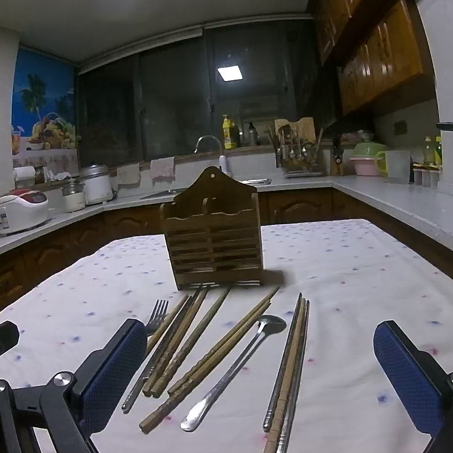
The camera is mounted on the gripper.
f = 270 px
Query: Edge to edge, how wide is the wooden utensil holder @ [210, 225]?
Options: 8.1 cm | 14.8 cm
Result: 14.8 cm
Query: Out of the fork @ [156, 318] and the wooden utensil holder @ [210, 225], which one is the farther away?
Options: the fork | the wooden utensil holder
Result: the wooden utensil holder
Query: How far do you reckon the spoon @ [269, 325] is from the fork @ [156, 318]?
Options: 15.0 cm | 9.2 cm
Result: 15.0 cm
